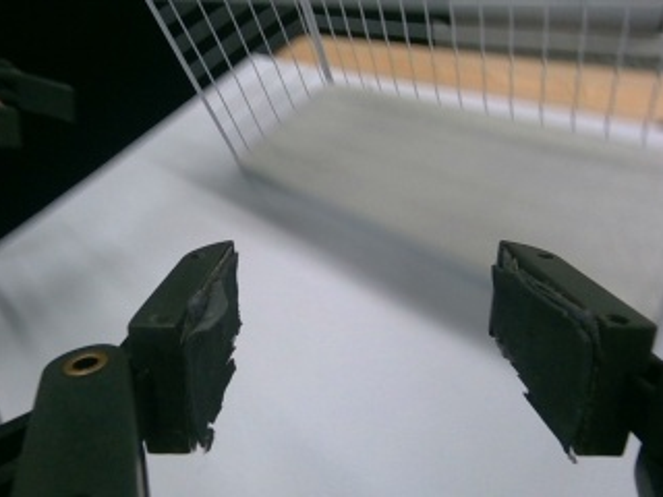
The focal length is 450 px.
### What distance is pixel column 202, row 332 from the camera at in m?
0.076m

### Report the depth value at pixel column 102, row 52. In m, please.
1.011m

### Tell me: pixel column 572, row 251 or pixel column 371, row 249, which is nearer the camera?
Pixel column 572, row 251

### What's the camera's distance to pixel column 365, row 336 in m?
0.309m

